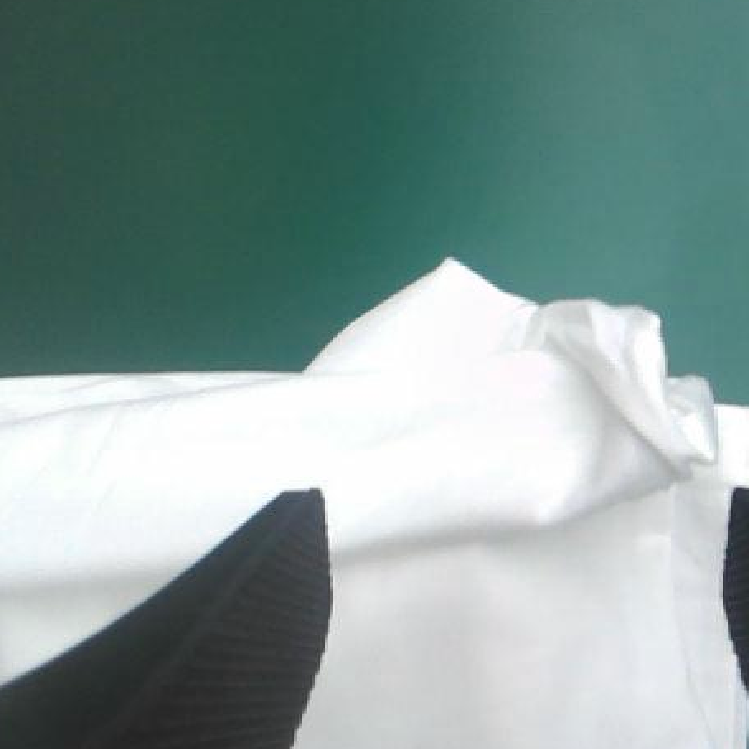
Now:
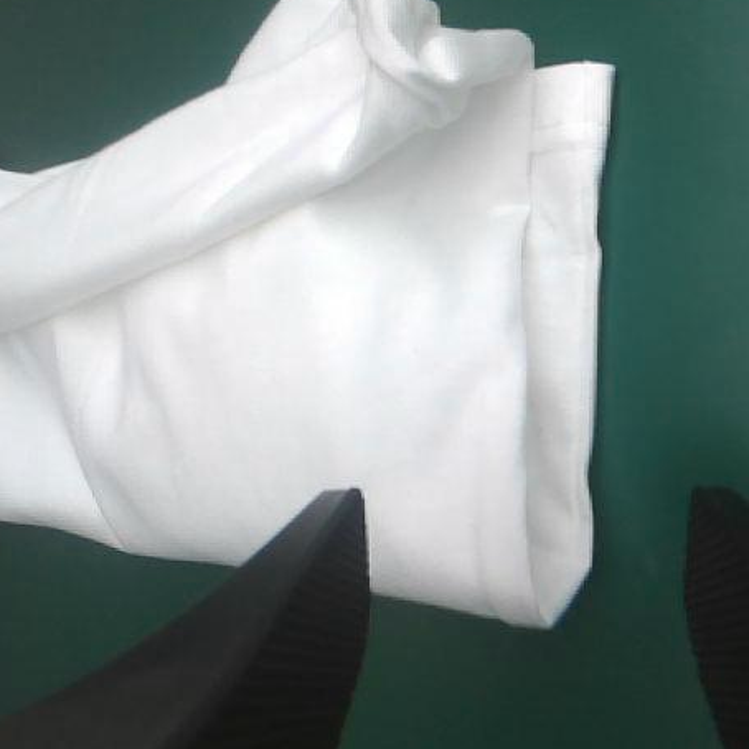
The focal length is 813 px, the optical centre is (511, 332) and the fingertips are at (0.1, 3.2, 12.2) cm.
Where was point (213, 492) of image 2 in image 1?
out of view
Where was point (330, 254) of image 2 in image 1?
[501, 599]
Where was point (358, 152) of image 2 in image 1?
[581, 509]
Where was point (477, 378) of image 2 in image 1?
out of view
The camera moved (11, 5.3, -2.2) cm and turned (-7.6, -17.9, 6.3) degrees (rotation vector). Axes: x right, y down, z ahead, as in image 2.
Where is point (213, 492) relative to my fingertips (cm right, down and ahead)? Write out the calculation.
In image 1: out of view, so can't triangulate
Estimated depth ≈ 23.2 cm
Right of the camera = (x - centre x) · depth / focal length = (213 - 511) · 23.2 / 813 = -8.5 cm
Down from the camera = (y - centre y) · depth / focal length = (492 - 332) · 23.2 / 813 = 4.6 cm
Offset = (right, down, depth) - fingertips = (-8.5, 4.6, 23.2) - (0.1, 3.2, 12.2) = (-8.6, 1.4, 11.0) cm
Would the fingertips close on that exact spot? no
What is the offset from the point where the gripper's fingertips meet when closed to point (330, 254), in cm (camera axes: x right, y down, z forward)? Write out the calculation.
In image 1: (501, 599)
Lens distortion: small
Corrected for the turn = (501, 599) rotated by (7.6, 17.9, -6.3) degrees = (783, 479)
Parallax in x = 783 - 330 = 453 px
Pixels from centre = 783 - 511 = 272 px
Depth = (focal length · move right - pixels from centre · move ahead) / parallax = (813 · 11 - 272 · (-2.2)) / 453 = (8943 - (-598.4)) / 453 = 9541.4 / 453 = 21.1 cm
Right of the camera = (x - centre x) · depth / focal length = (330 - 511) · 21.1 / 813 = -4.7 cm
Down from the camera = (y - centre y) · depth / focal length = (254 - 332) · 21.1 / 813 = -2.0 cm
Offset = (right, down, depth) - fingertips = (-4.7, -2.0, 21.1) - (0.1, 3.2, 12.2) = (-4.8, -5.2, 8.9) cm
Would the fingertips close on that exact spot? no
